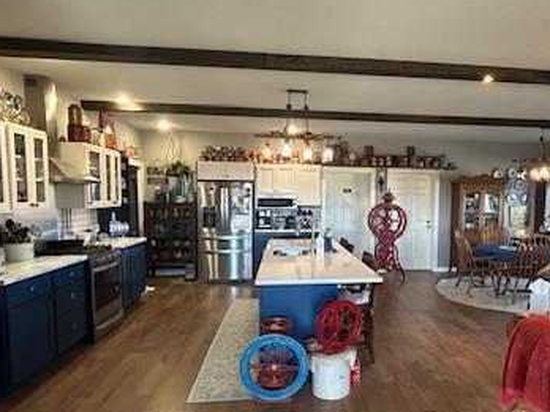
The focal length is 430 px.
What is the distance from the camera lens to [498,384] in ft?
9.85

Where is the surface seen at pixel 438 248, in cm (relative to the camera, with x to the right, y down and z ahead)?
(318, 84, 791)

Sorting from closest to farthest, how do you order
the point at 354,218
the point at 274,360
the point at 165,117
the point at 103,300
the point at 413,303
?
1. the point at 274,360
2. the point at 103,300
3. the point at 413,303
4. the point at 165,117
5. the point at 354,218

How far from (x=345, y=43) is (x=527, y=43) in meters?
1.35

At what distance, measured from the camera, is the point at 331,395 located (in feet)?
9.69

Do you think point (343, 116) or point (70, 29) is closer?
point (70, 29)

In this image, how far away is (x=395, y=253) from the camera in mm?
7525

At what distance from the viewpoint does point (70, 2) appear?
2.89 m

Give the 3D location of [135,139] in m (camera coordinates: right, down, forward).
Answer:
(-2.24, -1.07, 7.72)

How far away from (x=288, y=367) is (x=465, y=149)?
6439 mm

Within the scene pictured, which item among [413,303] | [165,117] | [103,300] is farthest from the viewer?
[165,117]

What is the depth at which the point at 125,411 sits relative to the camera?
299 cm

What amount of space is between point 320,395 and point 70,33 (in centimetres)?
317

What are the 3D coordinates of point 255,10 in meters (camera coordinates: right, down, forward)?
(-0.09, -1.20, 2.82)

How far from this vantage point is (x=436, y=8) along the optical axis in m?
2.58

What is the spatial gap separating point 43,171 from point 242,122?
3.08 m

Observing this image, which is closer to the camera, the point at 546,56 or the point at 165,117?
the point at 546,56

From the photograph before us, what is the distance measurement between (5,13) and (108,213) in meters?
3.70

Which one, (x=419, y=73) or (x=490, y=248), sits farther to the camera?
(x=490, y=248)

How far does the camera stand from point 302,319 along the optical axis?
10.9ft

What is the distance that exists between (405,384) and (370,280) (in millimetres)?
906

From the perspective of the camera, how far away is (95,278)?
447 cm

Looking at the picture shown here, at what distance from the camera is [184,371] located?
11.9 feet
